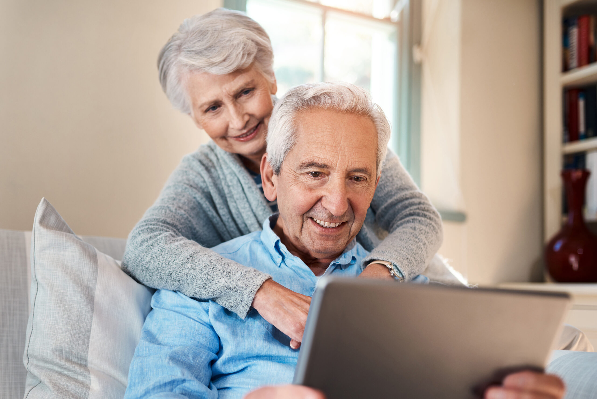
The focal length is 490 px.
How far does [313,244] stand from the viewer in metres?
1.15

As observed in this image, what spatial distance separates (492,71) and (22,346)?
2807 millimetres

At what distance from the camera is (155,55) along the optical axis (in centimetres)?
217

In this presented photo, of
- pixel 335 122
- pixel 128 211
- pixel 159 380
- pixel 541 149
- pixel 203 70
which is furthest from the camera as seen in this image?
pixel 541 149

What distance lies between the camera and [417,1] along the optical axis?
9.61 feet

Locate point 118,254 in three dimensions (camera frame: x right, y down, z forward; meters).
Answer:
(-0.57, 0.17, 1.54)

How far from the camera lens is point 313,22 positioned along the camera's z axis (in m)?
2.72

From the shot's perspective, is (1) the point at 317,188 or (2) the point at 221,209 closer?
(1) the point at 317,188

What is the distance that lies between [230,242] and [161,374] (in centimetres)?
45

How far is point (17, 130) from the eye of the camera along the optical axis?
6.16ft

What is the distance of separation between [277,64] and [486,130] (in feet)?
4.29

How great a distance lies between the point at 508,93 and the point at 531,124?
0.26 m

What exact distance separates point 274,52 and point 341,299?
2166 millimetres

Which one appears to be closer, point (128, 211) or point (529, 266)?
point (128, 211)

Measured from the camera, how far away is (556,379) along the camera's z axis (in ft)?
2.13

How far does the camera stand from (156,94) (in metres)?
2.18

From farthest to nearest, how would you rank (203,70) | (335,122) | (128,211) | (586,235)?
(586,235) > (128,211) > (203,70) > (335,122)

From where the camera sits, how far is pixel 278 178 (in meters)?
1.19

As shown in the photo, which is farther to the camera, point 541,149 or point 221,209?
point 541,149

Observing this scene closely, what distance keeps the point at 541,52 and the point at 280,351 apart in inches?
115

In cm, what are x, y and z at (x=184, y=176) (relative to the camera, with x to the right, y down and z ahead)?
(-35, -7, 149)

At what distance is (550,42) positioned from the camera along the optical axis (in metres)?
3.02

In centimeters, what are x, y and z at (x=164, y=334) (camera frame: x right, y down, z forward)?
(-28, 28, 102)
